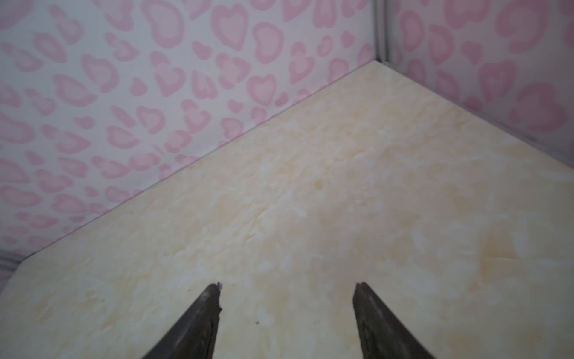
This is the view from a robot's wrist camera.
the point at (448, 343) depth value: 17.4 centimetres
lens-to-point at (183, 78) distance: 43.6 centimetres
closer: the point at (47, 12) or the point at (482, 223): the point at (482, 223)
